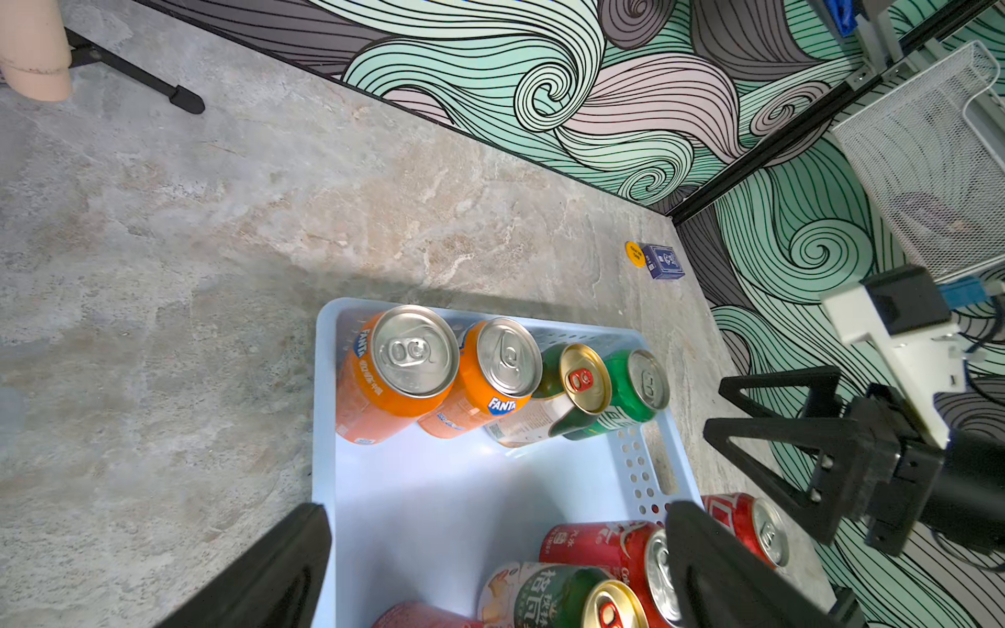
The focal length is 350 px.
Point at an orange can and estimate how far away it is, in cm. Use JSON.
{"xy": [399, 369], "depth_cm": 19.8}
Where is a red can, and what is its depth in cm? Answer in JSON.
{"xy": [745, 513], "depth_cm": 32.9}
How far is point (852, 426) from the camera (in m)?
0.20
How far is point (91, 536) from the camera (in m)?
0.19
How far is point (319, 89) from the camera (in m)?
0.40
